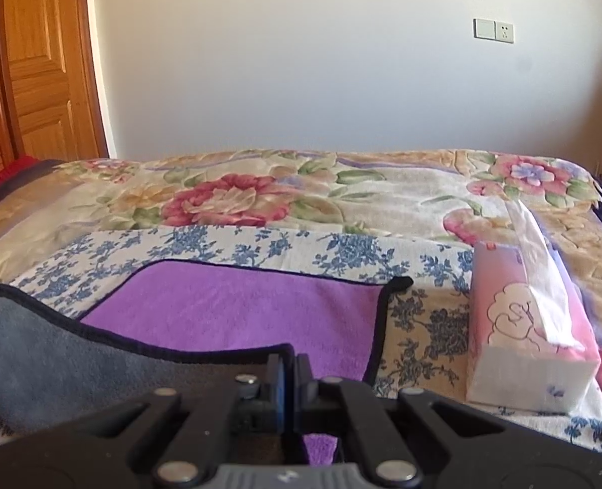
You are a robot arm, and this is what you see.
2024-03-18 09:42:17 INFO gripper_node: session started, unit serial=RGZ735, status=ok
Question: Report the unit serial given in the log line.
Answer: RGZ735

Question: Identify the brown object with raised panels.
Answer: It is a wooden door.

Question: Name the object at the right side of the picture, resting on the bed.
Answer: It is a pack of tissues with one tissue sticking out.

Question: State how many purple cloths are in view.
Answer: One purple cloth

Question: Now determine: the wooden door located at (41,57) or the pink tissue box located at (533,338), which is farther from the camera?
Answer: The wooden door is further.

